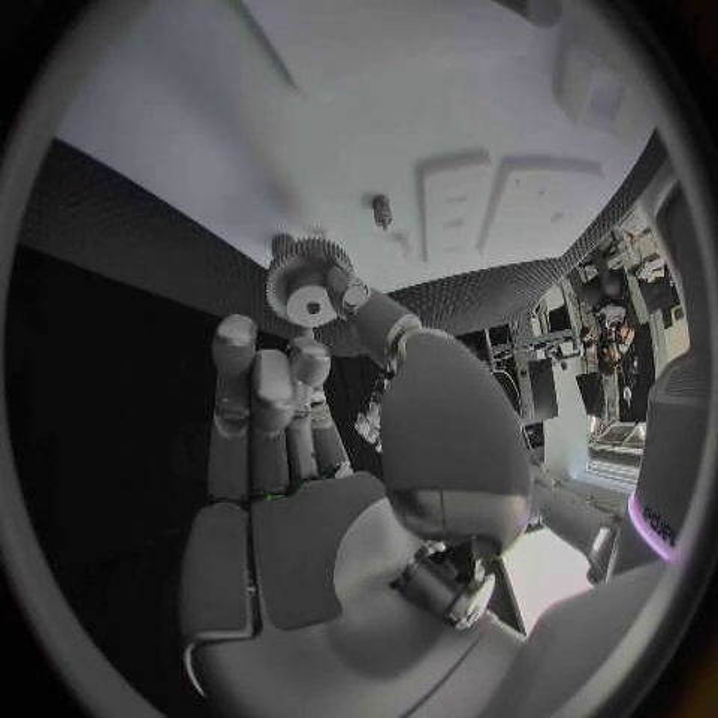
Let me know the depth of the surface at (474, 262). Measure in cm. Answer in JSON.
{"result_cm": 22.1}
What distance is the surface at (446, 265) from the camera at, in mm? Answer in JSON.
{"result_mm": 228}
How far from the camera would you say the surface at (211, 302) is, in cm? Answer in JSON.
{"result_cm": 24.0}
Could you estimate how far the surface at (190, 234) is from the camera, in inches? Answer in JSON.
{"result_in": 5.0}
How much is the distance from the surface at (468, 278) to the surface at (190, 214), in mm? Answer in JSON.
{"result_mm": 340}
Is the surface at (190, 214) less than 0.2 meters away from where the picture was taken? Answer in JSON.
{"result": true}
